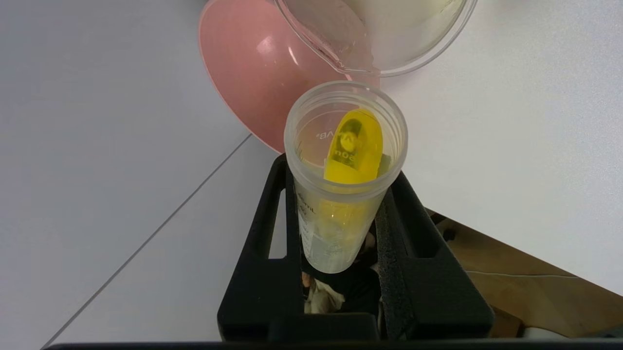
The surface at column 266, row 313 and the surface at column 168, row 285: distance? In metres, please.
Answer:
0.421
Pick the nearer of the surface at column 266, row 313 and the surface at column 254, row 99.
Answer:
surface at column 266, row 313
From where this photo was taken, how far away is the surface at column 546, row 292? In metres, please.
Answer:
1.682
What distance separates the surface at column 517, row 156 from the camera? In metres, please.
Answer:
0.246
